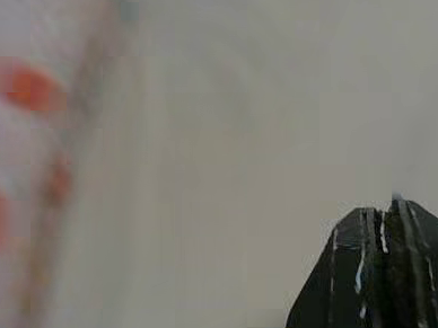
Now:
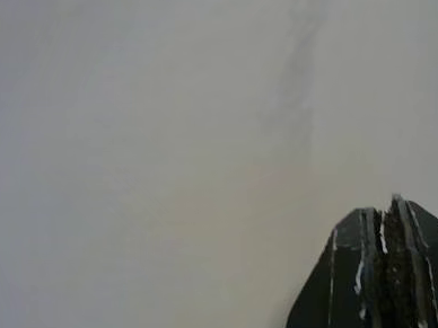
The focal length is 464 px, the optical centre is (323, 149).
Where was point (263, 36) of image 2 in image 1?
[364, 196]
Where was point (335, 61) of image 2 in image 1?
hidden
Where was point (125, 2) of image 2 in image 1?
[258, 152]
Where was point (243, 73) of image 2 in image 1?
hidden
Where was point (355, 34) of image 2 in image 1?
[430, 200]
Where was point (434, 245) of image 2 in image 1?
on the gripper
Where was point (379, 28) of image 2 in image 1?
out of view
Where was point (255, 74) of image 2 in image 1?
hidden
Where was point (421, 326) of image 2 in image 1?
on the gripper
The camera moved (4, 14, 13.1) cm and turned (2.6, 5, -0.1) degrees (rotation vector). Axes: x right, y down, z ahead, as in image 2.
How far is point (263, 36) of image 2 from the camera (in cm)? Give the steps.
Same point in image 1: (364, 196)
Lens distortion: small
Without the rotation = (364, 196) rotated by (-2.6, -5, 0.1) degrees = (323, 217)
Disparity in y = 217 - 36 = 181 px
Pixels from centre = 217 - 149 = 68 px
Depth = (focal length * move down - pixels from centre * move ahead) / disparity = (464 * 14 - 68 * 13.1) / 181 = (6496 - 890.8) / 181 = 5605.2 / 181 = 31.0 cm
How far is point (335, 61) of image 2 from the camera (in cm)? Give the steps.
Same point in image 1: hidden, so can't triangulate
Estimated depth ~ 28.3 cm
